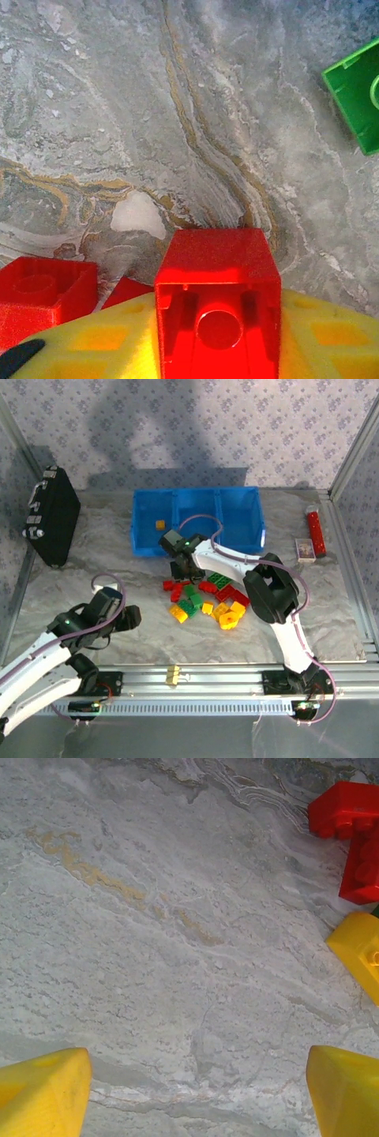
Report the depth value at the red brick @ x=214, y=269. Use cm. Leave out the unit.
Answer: 8.4
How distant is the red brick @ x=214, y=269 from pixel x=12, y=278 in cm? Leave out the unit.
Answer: 7.6
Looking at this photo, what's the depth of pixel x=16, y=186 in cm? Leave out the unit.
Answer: 12.3
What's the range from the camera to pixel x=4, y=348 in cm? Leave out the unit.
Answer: 10.0
